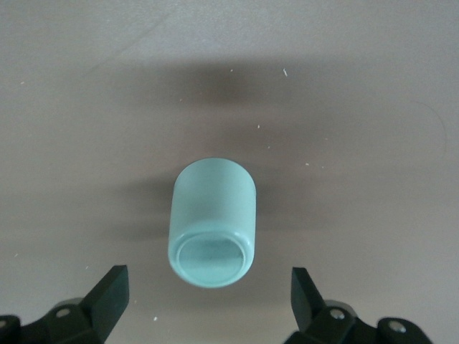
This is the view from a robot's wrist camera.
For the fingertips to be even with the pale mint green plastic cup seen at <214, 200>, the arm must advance 3.4 cm.
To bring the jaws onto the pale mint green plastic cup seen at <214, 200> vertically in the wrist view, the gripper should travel 3.7 cm up.
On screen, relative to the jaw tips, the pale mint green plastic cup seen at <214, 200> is higher.
